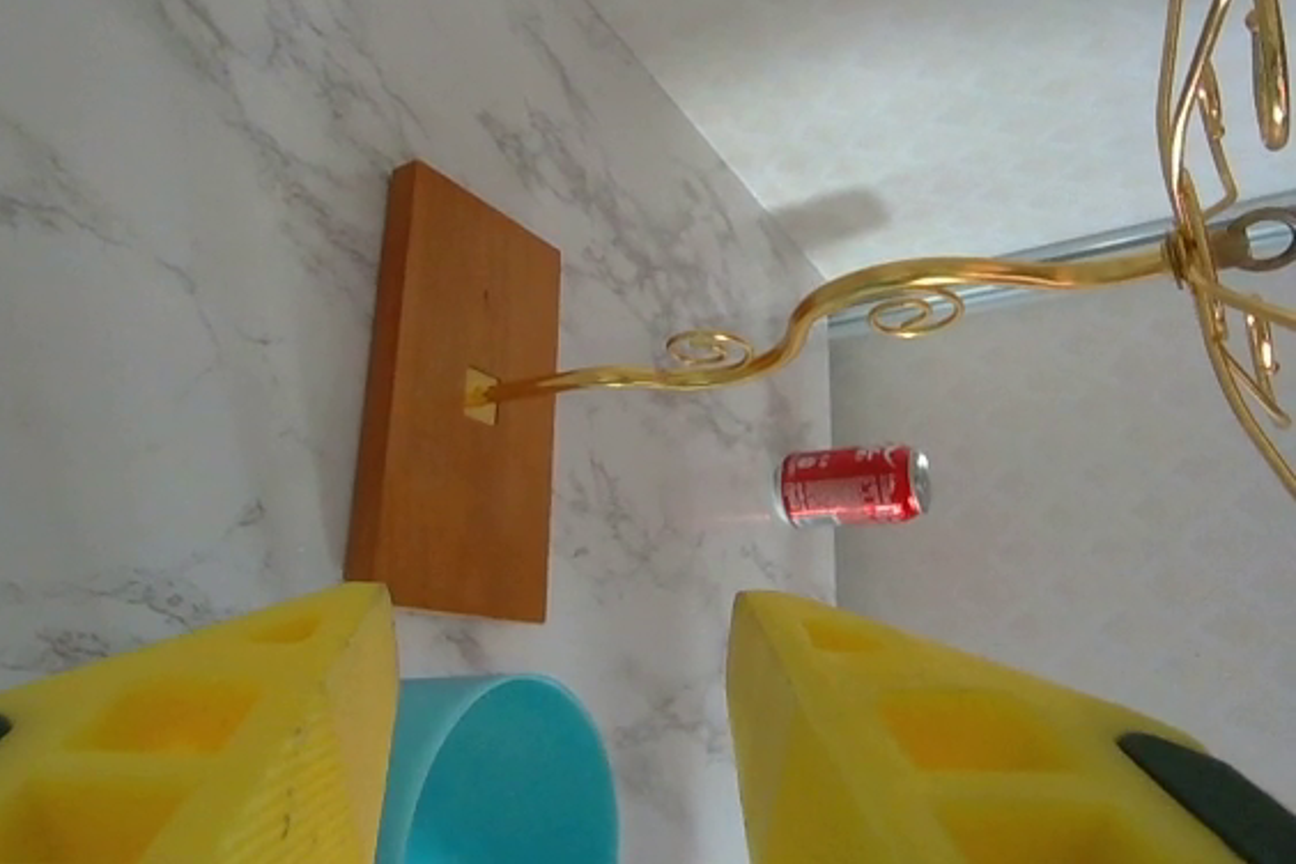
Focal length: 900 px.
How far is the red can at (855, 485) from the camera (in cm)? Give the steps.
True size ≈ 12.2 cm
Edges: (775, 491), (926, 481)
Size in pixels = √((926 - 775)² + (491 - 481)²) = 151 px
Depth = focal length · true size / size in pixels = 900 · 12.2 / 151 = 72.7 cm
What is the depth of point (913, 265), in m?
0.310
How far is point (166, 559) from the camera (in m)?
0.324
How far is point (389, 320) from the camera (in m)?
0.419
